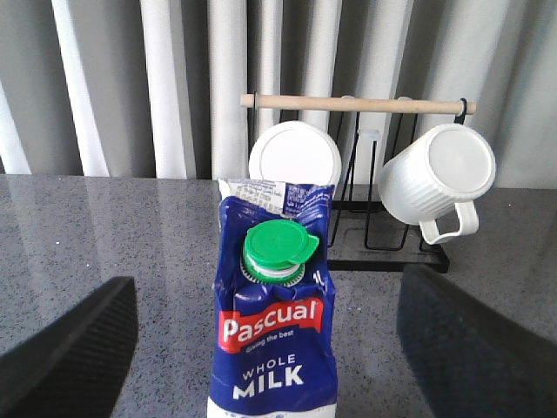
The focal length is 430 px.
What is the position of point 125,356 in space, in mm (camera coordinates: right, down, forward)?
(-34, 37, 95)

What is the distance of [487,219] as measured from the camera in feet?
1.947

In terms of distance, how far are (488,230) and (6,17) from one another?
672 millimetres

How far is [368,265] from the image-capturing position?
0.472m

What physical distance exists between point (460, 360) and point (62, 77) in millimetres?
649

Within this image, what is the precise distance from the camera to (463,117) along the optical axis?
17.76 inches

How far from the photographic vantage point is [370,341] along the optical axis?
39.0cm

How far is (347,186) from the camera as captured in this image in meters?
0.596

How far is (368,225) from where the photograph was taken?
51.2cm

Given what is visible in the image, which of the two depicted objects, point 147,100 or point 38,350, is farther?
point 147,100

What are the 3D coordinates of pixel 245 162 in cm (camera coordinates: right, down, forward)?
(-4.8, -4.0, 61.9)

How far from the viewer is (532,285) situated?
0.475m

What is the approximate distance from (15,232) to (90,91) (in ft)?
0.645

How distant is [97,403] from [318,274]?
0.407 feet

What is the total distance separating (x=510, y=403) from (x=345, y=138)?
1.778 ft

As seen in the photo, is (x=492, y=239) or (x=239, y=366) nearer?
(x=239, y=366)

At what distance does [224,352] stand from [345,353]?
21.7 cm

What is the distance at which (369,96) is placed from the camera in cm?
58.6

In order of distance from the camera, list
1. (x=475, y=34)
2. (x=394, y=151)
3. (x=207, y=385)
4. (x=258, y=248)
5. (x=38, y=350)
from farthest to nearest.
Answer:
1. (x=394, y=151)
2. (x=475, y=34)
3. (x=207, y=385)
4. (x=258, y=248)
5. (x=38, y=350)

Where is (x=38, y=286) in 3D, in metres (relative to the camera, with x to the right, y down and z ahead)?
(-0.243, 0.097, 0.435)

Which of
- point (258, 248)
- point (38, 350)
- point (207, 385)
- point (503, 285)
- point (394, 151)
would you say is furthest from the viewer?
point (394, 151)

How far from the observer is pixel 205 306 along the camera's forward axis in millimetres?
419

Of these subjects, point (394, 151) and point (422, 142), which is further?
point (394, 151)
